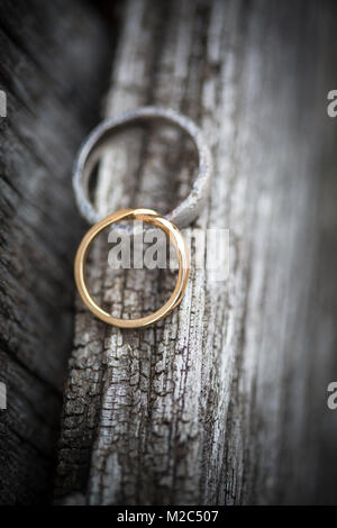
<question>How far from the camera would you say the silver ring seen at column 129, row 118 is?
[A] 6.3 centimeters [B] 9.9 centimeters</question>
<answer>[B]</answer>
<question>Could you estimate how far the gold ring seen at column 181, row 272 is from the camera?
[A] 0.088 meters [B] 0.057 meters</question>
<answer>[A]</answer>
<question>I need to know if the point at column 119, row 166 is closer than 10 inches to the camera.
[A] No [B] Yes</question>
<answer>[B]</answer>
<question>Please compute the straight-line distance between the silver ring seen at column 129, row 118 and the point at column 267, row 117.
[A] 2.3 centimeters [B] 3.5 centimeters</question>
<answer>[B]</answer>
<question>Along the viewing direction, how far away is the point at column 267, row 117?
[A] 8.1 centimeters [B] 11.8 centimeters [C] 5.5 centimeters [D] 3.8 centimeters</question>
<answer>[B]</answer>
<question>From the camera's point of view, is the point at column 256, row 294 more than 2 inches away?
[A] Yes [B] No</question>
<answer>[A]</answer>
